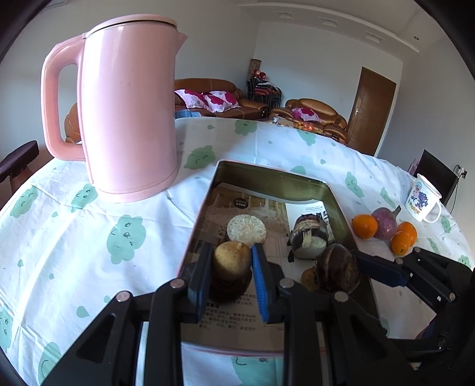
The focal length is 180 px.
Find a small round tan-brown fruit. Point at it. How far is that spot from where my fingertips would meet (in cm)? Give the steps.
Where the fingertips would meet: at (232, 250), depth ~ 13.1 cm
Small round tan-brown fruit: at (231, 259), depth ~ 10.4 cm
Ahead = object depth - fingertip depth = 10.4 - 13.1 = -2.7 cm
Right of the fingertips ~ 0.0 cm
Down from the fingertips ~ -0.1 cm
Straight-line distance = sqrt(ahead**2 + right**2 + down**2) = sqrt((-2.7)**2 + 0.0**2 + (-0.1)**2) = 2.7 cm
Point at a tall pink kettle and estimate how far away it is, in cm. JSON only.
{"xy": [124, 165], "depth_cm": 18.3}
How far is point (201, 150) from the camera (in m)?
0.31
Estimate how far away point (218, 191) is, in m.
0.23
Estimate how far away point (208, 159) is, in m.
0.31
